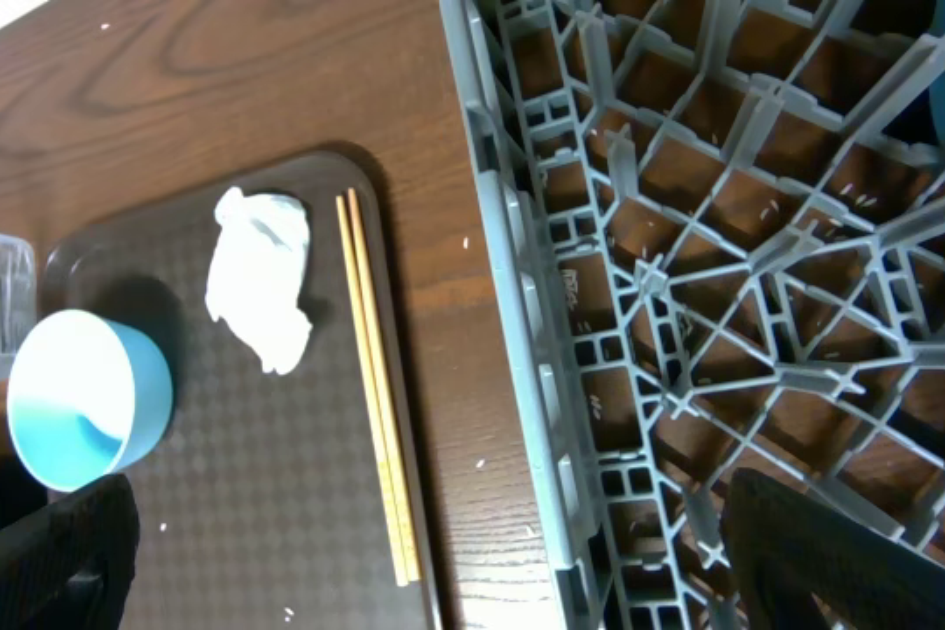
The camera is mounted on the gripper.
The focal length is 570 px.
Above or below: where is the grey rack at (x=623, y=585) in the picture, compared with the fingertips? Below
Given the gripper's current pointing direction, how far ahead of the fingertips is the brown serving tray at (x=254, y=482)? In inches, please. Approx. 8.8 inches
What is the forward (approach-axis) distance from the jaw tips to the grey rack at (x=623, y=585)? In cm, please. Approx. 13.0 centimetres
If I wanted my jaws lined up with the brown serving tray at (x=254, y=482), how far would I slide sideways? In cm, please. Left by 12.1 centimetres
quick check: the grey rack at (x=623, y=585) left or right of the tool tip Right
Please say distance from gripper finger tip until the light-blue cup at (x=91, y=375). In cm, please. Approx. 41.6 centimetres
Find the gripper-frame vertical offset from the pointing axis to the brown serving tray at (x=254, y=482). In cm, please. Down by 18.7 centimetres
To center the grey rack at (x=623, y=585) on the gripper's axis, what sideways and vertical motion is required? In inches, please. Right by 3.7 inches, down by 6.8 inches
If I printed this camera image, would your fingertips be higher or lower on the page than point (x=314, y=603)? Higher
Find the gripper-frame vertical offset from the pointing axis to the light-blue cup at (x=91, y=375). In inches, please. Down by 5.8 inches
